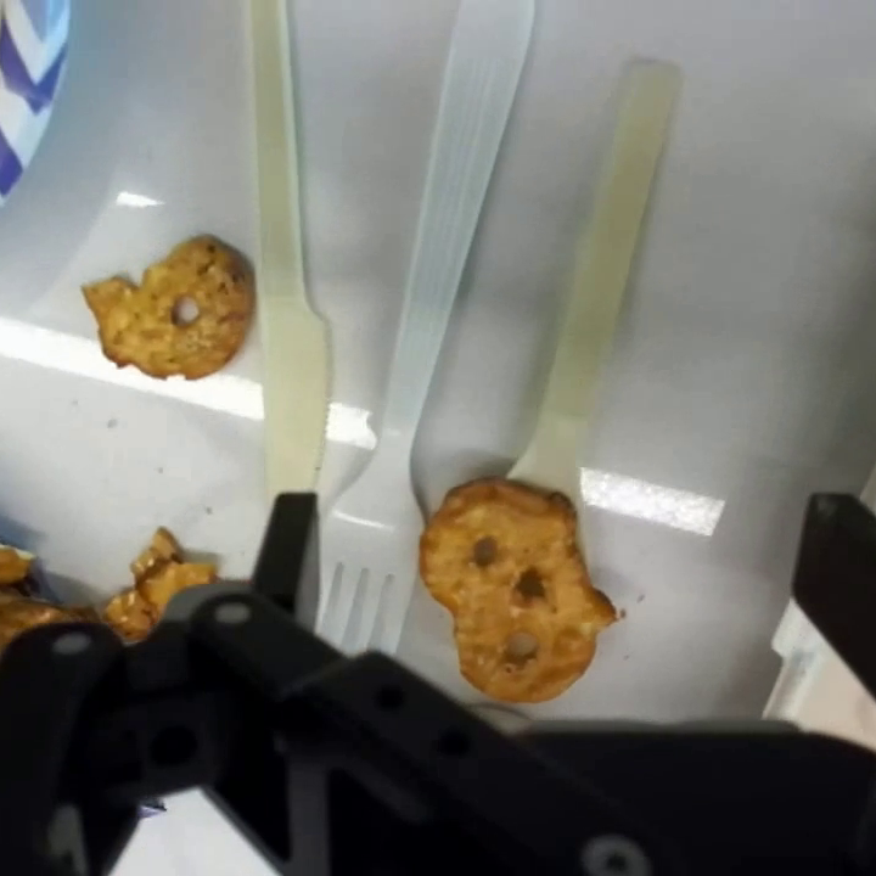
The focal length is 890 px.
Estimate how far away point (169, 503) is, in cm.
24.0
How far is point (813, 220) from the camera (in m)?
0.208
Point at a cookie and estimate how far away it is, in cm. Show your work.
Position in the image: (503, 567)
Opposite edges: (451, 613), (585, 560)
Apparent span = √((585 − 451)² + (613 − 560)²) = 144 px
True span ≈ 3.6 cm
Distance from the camera = focal length × true span / apparent span = 890 × 3.6 / 144 = 22.2 cm
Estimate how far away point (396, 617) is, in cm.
23.9
